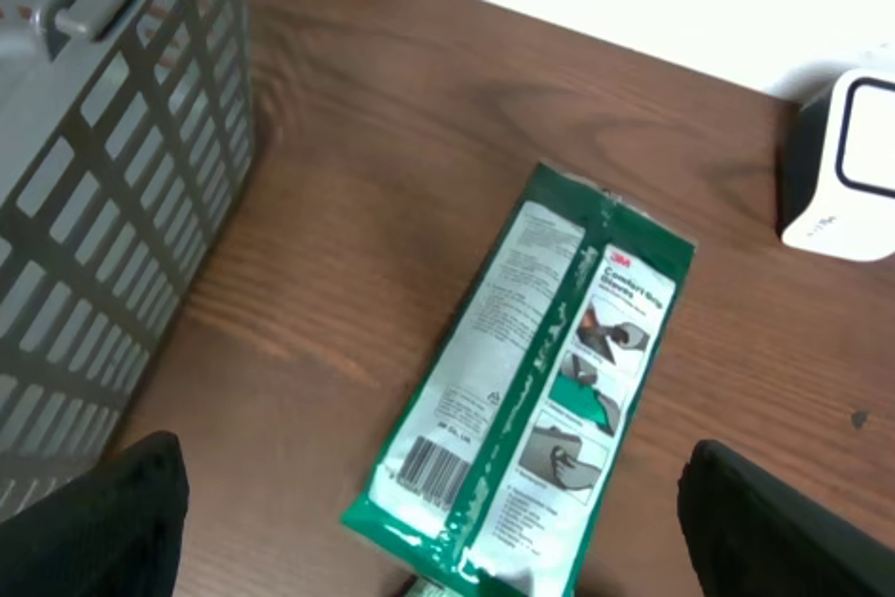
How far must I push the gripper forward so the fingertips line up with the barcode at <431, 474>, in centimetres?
About 19.9 centimetres.
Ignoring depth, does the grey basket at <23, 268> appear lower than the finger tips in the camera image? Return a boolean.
False.
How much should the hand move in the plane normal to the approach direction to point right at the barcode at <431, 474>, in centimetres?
Left by 0.4 centimetres, then down by 20.3 centimetres.
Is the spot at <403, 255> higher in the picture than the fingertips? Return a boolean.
True.
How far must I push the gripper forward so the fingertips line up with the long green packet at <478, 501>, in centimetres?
About 19.0 centimetres.
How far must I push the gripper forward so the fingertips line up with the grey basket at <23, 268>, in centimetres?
About 10.1 centimetres.
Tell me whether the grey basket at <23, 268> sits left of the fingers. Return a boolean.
True
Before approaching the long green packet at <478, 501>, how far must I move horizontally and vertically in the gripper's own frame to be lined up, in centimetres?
Right by 2.4 centimetres, then down by 21.6 centimetres.
